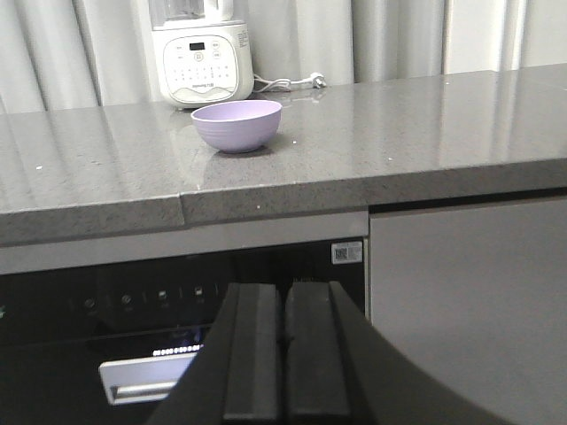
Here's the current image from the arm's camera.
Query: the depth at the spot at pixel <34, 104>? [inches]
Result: Somewhere near 43.6 in.
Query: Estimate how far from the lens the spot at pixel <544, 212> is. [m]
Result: 0.563 m, roughly.
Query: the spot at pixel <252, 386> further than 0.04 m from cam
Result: yes
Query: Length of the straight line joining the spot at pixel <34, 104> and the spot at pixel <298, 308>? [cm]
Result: 121.2 cm or so.
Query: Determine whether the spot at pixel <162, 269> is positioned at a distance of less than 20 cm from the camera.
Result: no
